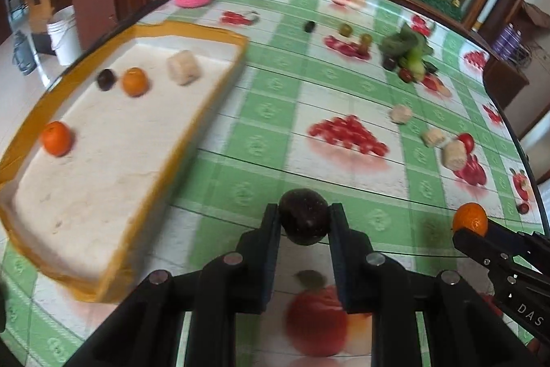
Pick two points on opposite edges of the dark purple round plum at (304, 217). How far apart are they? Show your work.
Actual span ~ 2.8 cm
Edge pixels: (304, 188), (304, 245)
Apparent span = 245 - 188 = 57 px
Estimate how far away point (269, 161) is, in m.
0.226
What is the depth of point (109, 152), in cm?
18.1
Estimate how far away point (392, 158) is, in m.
0.269
